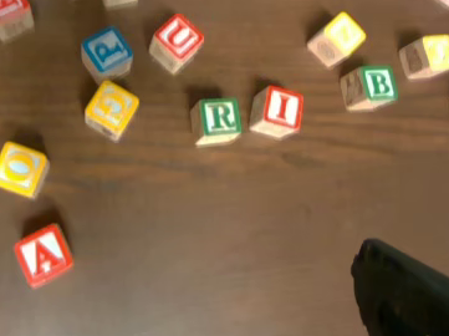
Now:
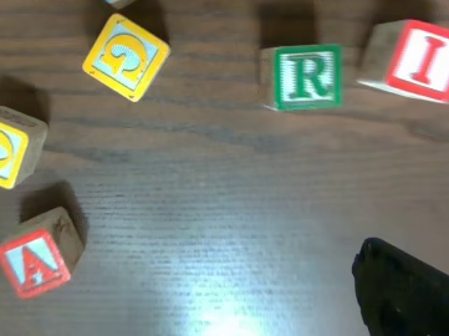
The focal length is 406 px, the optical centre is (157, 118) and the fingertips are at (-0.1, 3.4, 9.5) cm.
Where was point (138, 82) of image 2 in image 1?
[120, 121]
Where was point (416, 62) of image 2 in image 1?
[277, 108]
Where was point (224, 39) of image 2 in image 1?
[167, 105]
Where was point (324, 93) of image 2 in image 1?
[230, 126]
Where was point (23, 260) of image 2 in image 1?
[35, 253]
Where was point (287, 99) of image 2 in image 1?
[211, 129]
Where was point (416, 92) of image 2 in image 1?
[280, 124]
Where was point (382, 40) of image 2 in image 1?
[258, 101]
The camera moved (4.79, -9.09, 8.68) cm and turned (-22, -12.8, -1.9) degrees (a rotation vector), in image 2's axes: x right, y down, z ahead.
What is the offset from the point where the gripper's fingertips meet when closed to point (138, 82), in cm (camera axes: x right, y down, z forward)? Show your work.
Same point in image 1: (120, 121)
Lens distortion: small
Corrected for the turn = (120, 121) rotated by (22, 12.8, 1.9) degrees = (216, -43)
Shift in y = -43 - 82 = -125 px
Pixels from centre = -43 - 118 = -161 px
Depth = (focal length * move down - pixels from centre * move ahead) / shift = (406 * (-9.09) - (-161) * 8.68) / (-125) = (-3690.54 - (-1397.48)) / (-125) = -2293.06 / (-125) = 18.3 cm
Right of the camera = (x - centre x) * depth / focal length = (138 - 157) * 18.3 / 406 = -0.9 cm
Down from the camera = (y - centre y) * depth / focal length = (82 - 118) * 18.3 / 406 = -1.6 cm
From the fingertips = (right, down, depth) - fingertips = (-0.9, -1.6, 18.3) - (-0.1, 3.4, 9.5) = (-0.8, -5.0, 8.8) cm
Is that point where the fingertips would close? no
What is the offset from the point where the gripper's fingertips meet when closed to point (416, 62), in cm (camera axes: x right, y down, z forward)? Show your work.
Same point in image 1: (277, 108)
Lens distortion: small
Corrected for the turn = (277, 108) rotated by (22, 12.8, 1.9) degrees = (406, -62)
Shift in y = -62 - 62 = -124 px
Pixels from centre = -62 - 118 = -180 px
Depth = (focal length * move down - pixels from centre * move ahead) / shift = (406 * (-9.09) - (-180) * 8.68) / (-124) = (-3690.54 - (-1562.4)) / (-124) = -2128.14 / (-124) = 17.2 cm
Right of the camera = (x - centre x) * depth / focal length = (416 - 157) * 17.2 / 406 = 11.0 cm
Down from the camera = (y - centre y) * depth / focal length = (62 - 118) * 17.2 / 406 = -2.4 cm
From the fingertips = (right, down, depth) - fingertips = (11.0, -2.4, 17.2) - (-0.1, 3.4, 9.5) = (11.1, -5.8, 7.7) cm
Is that point where the fingertips would close? no
